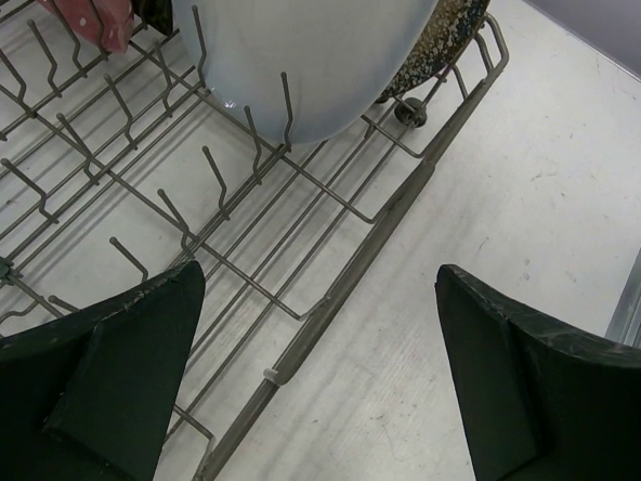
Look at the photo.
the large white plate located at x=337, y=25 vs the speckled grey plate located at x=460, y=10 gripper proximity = The large white plate.
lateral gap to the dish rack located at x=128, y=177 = 7.3 inches left.
